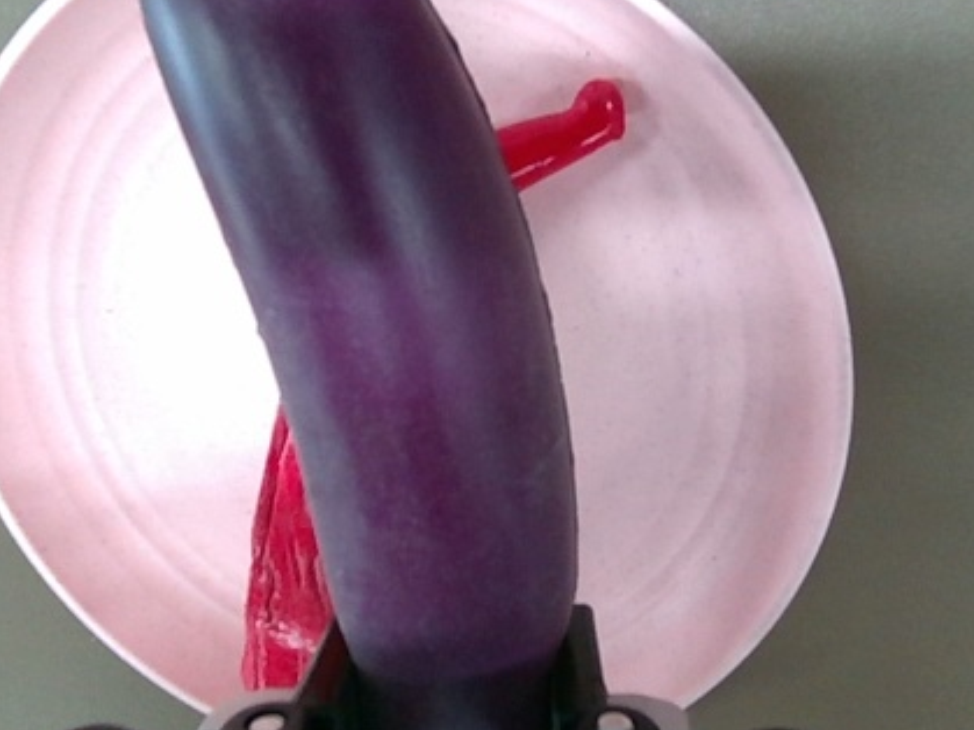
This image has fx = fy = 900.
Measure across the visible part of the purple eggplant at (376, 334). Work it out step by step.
Physical size: about 3.4 cm
Opposite edges: (273, 362), (540, 290)
Size in pixels = sqrt((540 - 273)^2 + (362 - 290)^2) = 277 px
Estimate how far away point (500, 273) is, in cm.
10.6
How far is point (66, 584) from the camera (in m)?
0.215
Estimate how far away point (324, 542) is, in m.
0.121
